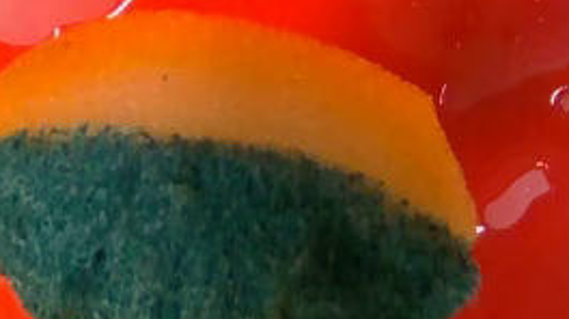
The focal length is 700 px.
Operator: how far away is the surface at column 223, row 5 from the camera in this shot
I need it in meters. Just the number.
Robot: 0.174
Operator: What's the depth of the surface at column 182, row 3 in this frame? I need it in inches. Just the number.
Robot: 6.8
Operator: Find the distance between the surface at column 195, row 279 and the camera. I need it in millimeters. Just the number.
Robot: 69
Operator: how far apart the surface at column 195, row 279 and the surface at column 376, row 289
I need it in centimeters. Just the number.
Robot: 2.2
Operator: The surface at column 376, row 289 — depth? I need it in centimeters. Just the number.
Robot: 8.0
